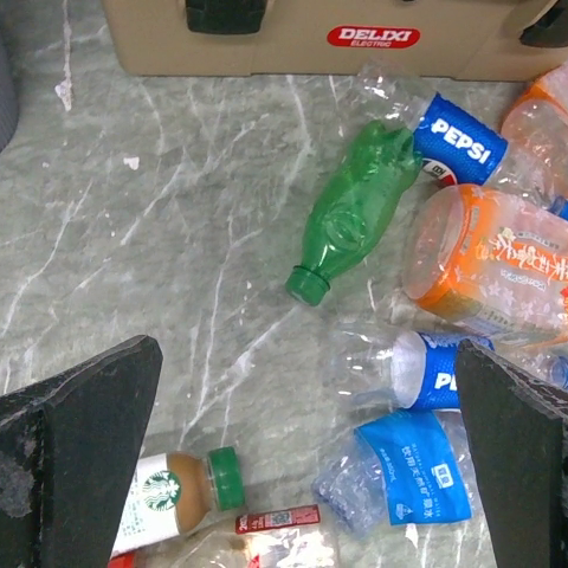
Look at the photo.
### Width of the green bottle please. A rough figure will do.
Approx. 56 millimetres

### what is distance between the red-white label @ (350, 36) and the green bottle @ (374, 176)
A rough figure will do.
Approx. 116 millimetres

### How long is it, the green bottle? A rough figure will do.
Approx. 159 millimetres

